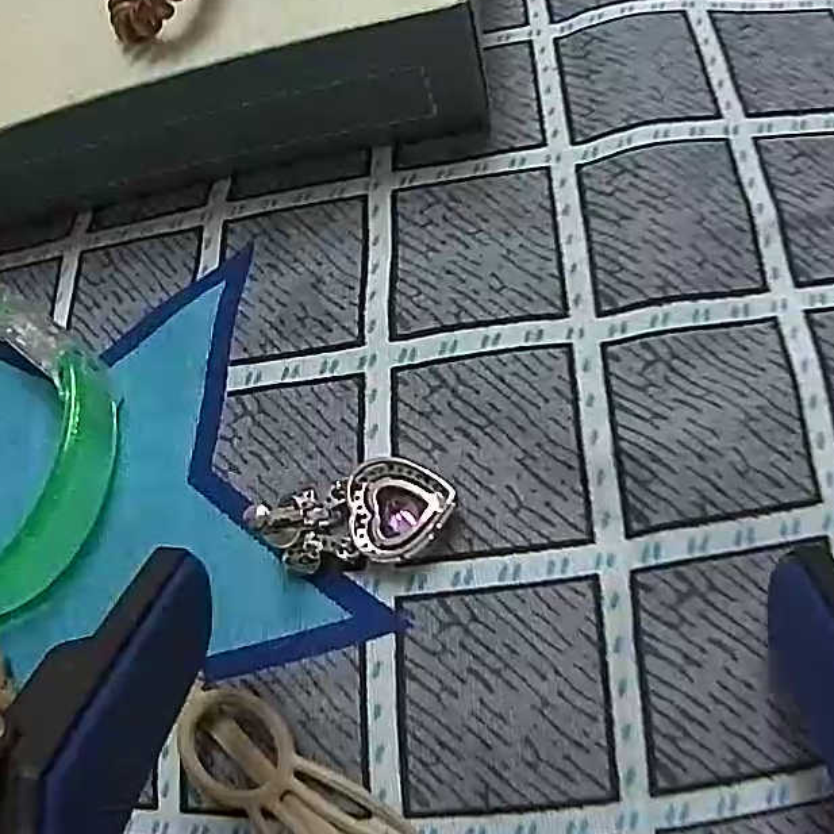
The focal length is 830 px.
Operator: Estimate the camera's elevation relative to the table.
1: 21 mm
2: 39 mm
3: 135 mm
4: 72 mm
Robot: 3
